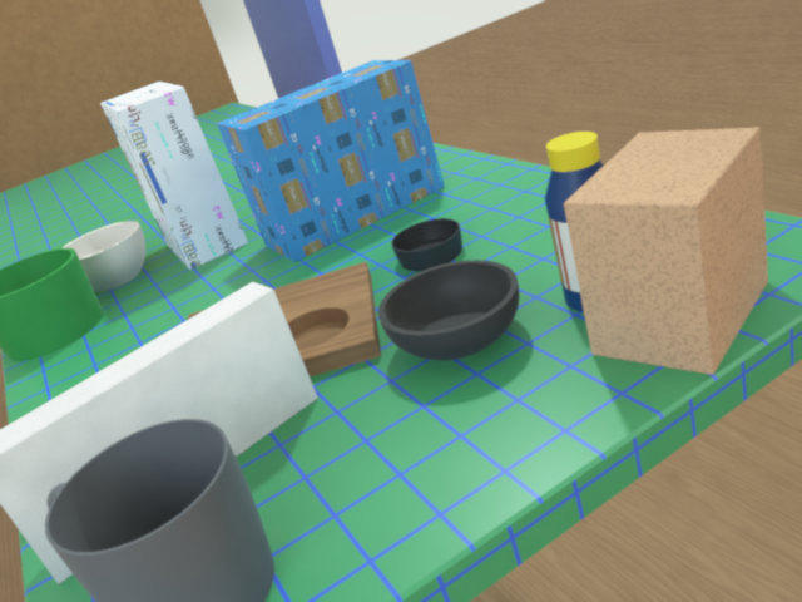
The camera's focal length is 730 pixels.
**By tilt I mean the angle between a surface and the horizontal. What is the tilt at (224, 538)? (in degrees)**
87 degrees

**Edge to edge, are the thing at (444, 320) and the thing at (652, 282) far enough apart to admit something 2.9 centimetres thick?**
yes

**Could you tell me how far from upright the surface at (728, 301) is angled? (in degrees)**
0 degrees

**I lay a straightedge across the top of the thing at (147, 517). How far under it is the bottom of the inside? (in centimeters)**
6.7 centimetres

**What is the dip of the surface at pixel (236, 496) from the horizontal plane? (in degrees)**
88 degrees

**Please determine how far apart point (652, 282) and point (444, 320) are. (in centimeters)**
16.2 centimetres

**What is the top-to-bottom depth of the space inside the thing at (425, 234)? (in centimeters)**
1.7 centimetres

